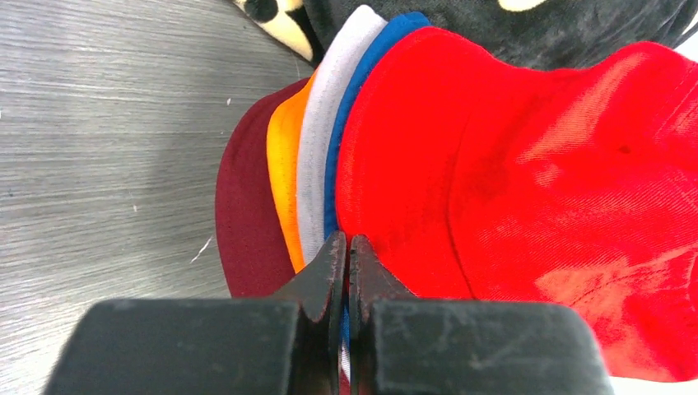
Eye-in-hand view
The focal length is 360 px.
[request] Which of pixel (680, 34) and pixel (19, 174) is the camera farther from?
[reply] pixel (680, 34)
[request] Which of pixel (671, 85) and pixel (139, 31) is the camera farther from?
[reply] pixel (139, 31)
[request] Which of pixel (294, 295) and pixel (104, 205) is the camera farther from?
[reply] pixel (104, 205)
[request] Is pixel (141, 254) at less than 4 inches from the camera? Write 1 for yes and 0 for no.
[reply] 0
